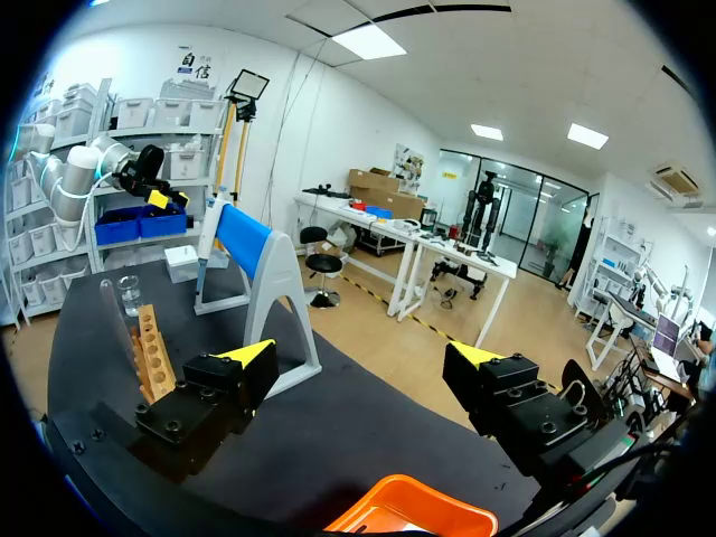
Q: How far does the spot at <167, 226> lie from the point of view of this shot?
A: 133.1cm.
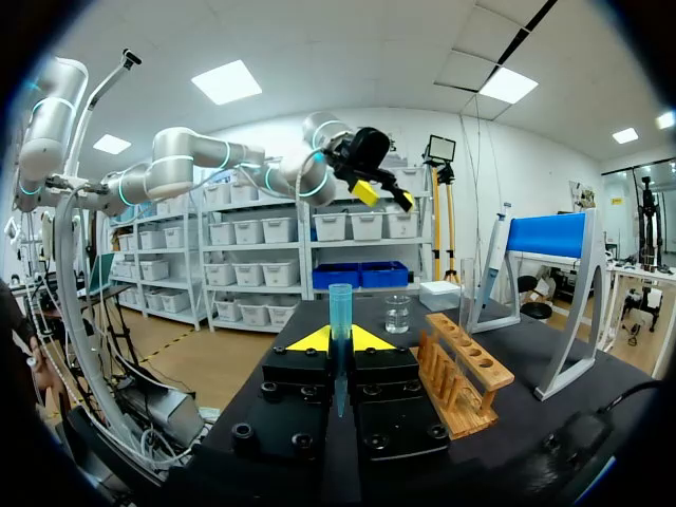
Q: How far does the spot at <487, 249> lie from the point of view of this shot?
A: 240.2cm.
